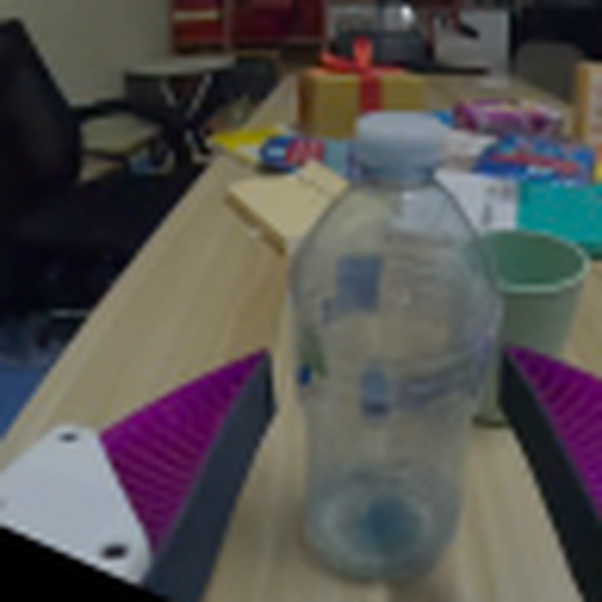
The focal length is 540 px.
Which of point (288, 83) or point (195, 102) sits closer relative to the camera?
point (288, 83)

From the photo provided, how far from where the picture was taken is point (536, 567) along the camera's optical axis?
9.05 inches

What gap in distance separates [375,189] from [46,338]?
1.780 meters

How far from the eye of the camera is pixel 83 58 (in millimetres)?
2200

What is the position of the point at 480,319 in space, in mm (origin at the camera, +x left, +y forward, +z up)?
(-55, 165, -7)

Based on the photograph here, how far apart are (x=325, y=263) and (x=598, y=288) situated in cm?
39.2

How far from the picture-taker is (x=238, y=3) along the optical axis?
2.933 meters

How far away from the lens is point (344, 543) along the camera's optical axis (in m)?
0.230

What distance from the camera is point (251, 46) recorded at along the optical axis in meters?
3.042

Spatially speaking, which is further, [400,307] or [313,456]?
[313,456]

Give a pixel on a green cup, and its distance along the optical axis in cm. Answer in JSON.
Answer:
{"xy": [530, 269], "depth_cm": 33.7}

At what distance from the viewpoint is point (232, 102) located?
9.056 feet

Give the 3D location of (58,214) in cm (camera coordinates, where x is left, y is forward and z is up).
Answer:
(68.7, 141.1, 20.0)

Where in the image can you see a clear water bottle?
(394, 375)

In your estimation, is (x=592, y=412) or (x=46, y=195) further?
(x=46, y=195)

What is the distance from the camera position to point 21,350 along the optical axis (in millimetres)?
1628

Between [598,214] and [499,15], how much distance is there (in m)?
2.942

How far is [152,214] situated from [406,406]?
1.351m

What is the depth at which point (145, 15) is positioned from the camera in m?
2.697
